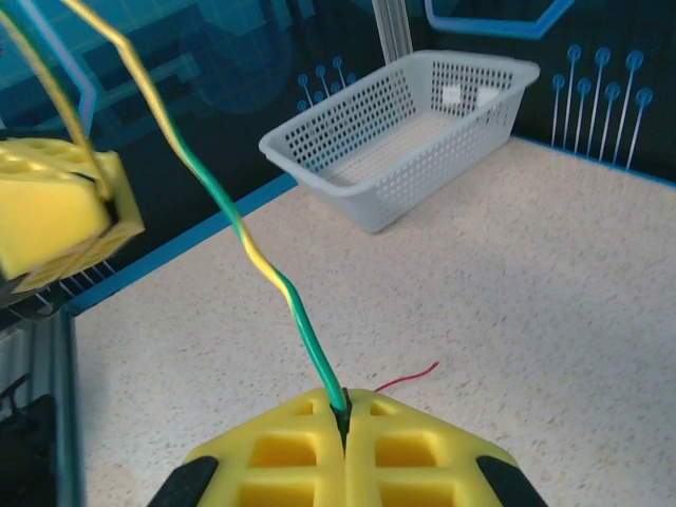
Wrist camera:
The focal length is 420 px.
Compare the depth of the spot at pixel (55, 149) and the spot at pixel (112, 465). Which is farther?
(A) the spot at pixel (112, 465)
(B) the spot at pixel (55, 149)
(A)
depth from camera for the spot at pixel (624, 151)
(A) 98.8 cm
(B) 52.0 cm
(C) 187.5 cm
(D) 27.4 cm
(B)
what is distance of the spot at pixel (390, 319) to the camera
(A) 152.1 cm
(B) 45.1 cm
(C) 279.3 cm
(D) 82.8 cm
(B)
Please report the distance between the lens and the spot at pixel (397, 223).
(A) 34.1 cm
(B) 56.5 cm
(B)
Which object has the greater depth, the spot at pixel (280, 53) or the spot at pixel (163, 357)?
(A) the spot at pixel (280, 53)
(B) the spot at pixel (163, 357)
(A)
